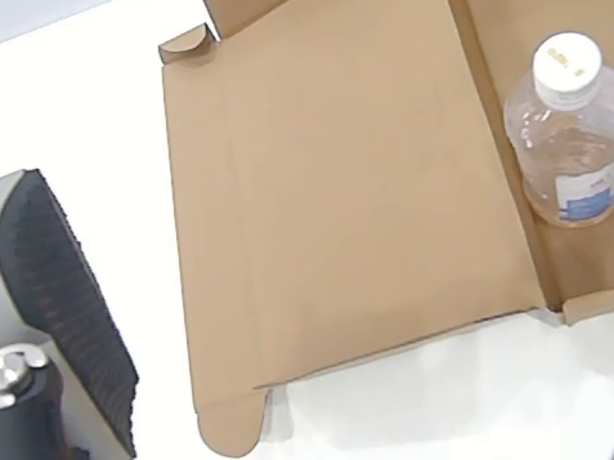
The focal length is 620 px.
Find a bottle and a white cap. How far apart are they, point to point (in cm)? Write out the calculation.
Bottle: pixel (568, 119), depth ≈ 29.6 cm
White cap: pixel (568, 66), depth ≈ 27.3 cm
Offset in the image plane ≈ 2.2 cm
Depth offset = 29.6 - 27.3 = 2.3 cm
Straight-line distance = sqrt(offset in the image plane^2 + depth offset^2) = sqrt(2.2^2 + 2.3^2) = 3.2 cm
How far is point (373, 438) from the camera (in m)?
0.432
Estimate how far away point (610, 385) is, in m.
0.401
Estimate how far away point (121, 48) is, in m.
0.598
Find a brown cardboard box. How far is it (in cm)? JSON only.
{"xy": [345, 179], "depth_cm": 44.8}
